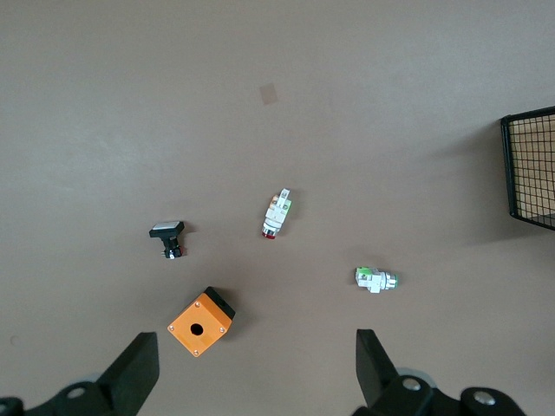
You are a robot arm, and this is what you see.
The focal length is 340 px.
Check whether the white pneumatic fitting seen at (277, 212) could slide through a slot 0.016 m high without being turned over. no
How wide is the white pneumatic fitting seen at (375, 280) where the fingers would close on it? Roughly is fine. 0.04 m
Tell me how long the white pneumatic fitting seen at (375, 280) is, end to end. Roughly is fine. 0.07 m
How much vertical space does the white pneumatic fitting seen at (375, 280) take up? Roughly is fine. 0.04 m
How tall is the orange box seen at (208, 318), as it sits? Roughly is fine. 0.06 m
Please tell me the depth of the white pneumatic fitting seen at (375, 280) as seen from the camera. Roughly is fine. 0.54 m
